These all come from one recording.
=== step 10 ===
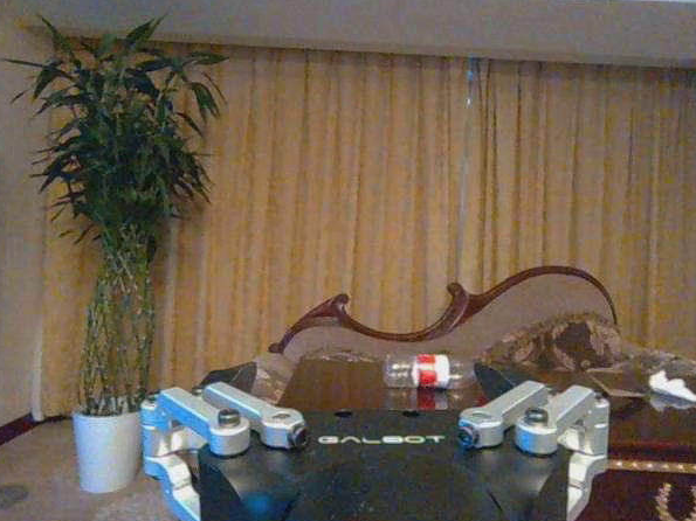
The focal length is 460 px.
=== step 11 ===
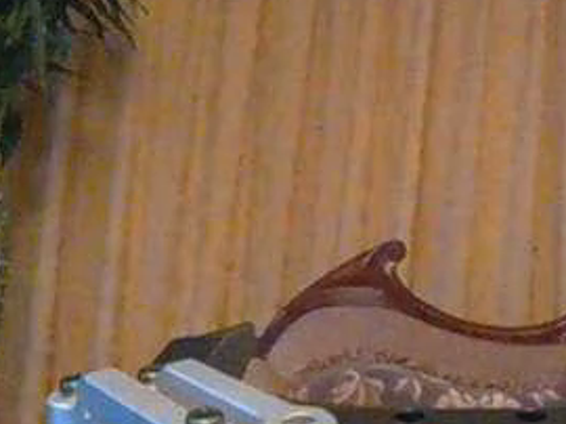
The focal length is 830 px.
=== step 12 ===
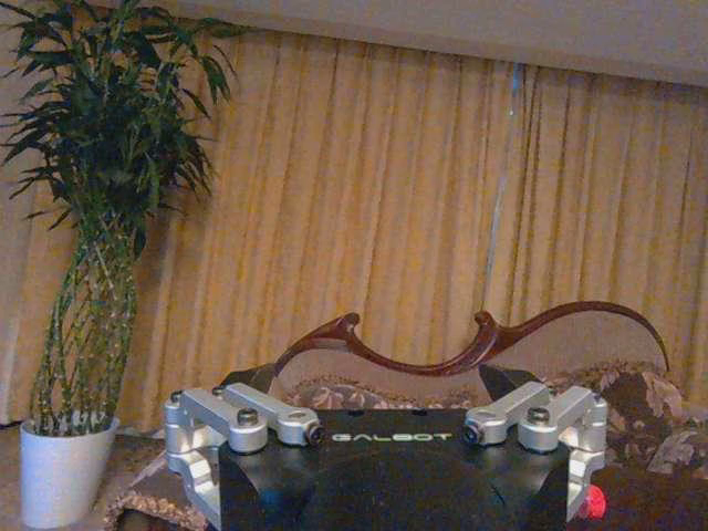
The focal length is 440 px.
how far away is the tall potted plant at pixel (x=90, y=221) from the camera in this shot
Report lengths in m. around 1.64 m
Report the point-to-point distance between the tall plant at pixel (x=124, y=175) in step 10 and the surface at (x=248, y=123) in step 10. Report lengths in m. around 0.97 m
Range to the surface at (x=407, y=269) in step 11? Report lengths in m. around 2.46 m
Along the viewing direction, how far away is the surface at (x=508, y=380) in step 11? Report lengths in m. around 1.77 m
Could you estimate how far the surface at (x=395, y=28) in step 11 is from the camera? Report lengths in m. around 2.46 m
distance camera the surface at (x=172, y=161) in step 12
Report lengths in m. around 1.87 m
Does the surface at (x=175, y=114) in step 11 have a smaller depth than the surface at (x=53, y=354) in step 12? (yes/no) no
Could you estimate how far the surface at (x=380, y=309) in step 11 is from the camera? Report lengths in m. around 1.95 m
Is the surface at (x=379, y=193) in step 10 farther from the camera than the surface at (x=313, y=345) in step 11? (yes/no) yes
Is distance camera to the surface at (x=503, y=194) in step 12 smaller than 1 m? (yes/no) no
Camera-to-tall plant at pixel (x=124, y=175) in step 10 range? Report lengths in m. around 2.00 m
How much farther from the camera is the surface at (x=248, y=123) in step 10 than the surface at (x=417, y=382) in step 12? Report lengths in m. 1.03 m
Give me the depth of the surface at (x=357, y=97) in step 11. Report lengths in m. around 2.48 m
